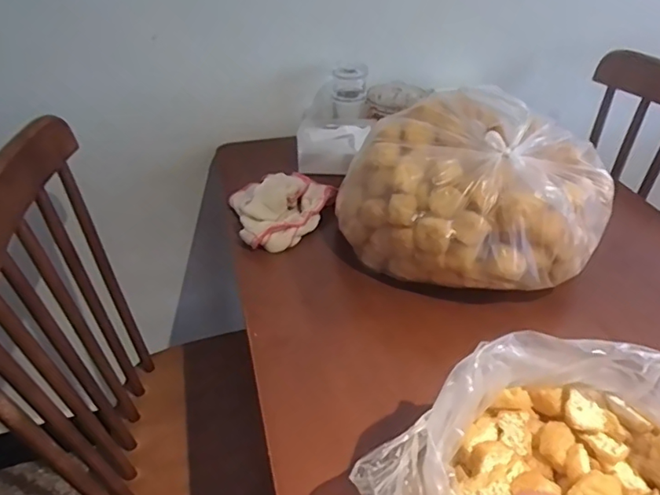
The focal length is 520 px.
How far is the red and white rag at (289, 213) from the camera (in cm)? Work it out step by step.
Endpoints: (228, 200), (334, 200)
Real size ≈ 14.1 cm
Apparent size = 334 - 228 = 106 px
Depth = focal length · real size / apparent size = 520 · 14.1 / 106 = 69.2 cm
